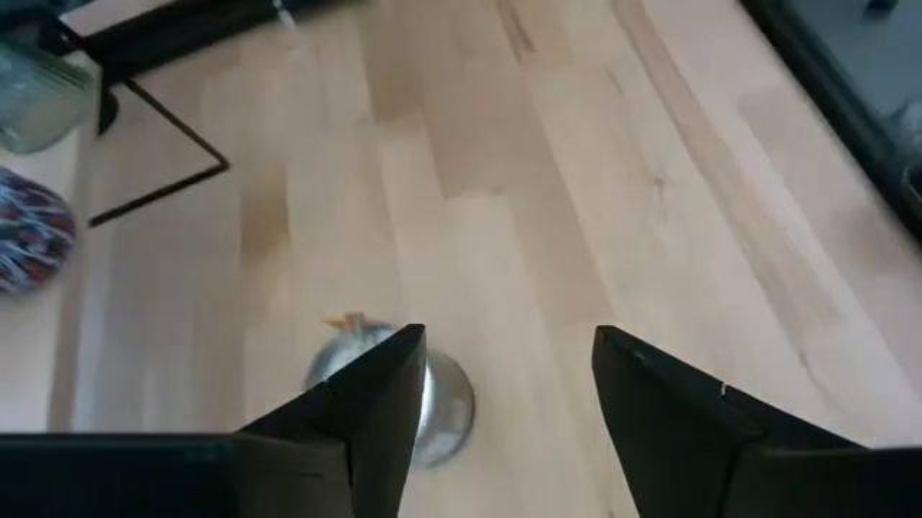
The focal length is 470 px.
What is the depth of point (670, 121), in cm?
37.7
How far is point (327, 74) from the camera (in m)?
0.490
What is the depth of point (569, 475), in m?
0.296
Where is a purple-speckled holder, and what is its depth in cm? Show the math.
Pixel: (36, 217)
Endpoints: (37, 184), (37, 285)
Span in the image = 285 - 184 = 101 px
Physical span ≈ 5.3 cm
Distance from the camera = focal length · physical span / span in the image = 470 · 5.3 / 101 = 24.7 cm
